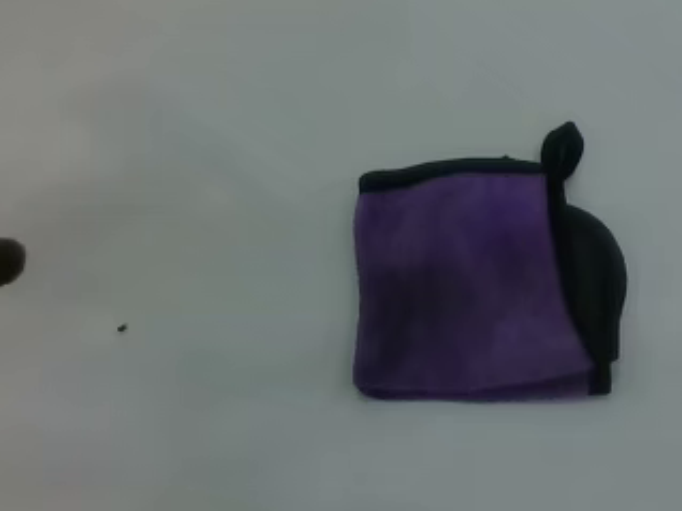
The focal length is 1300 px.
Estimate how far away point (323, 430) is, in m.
0.551
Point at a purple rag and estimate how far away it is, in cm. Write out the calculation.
Location: (488, 279)
Endpoints: (358, 262), (623, 262)
Size in the image = 623 - 358 = 265 px
Physical size ~ 12.0 cm
Distance = focal length * physical size / size in the image = 1300 * 12.0 / 265 = 58.9 cm
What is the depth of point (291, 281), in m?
0.595
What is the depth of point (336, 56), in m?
0.672
